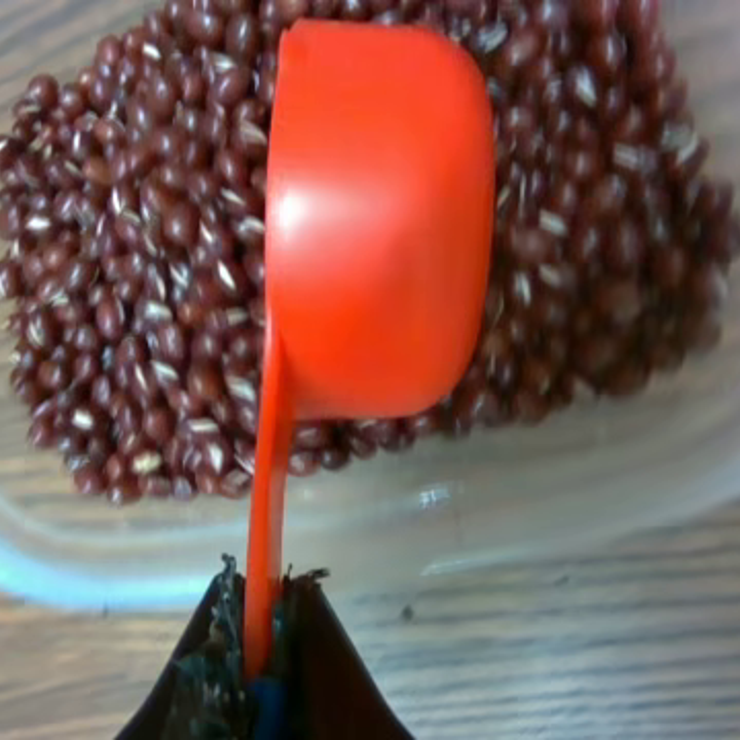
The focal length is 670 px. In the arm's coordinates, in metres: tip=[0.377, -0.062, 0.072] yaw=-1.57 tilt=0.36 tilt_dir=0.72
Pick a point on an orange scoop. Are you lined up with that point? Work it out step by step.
Orange scoop: pixel (354, 167)
Going straight down, the gripper lands at: (357, 455)
Gap right in the image ≈ 0.009 m
Gap up in the image ≈ 0.061 m
Image right, in the arm's axes = (cos(yaw), sin(yaw)) = (cos(-1.57), sin(-1.57)) = (0.001, -1.000)
Image up, in the arm's axes = (-sin(yaw), cos(yaw)) = (1.000, 0.001)
Move = gap right * image right + gap up * image up = 0.009 * (0.001, -1.000) + 0.061 * (1.000, 0.001) = (0.061, -0.009) m
New position = tip + move = (0.377, -0.062) + (0.061, -0.009) = (0.438, -0.071) m
Length of the move = sqrt(0.061^2 + (-0.009)^2) = 0.062 m
Lined up (within 0.02 m)? 0.062 >= 0.02, so no
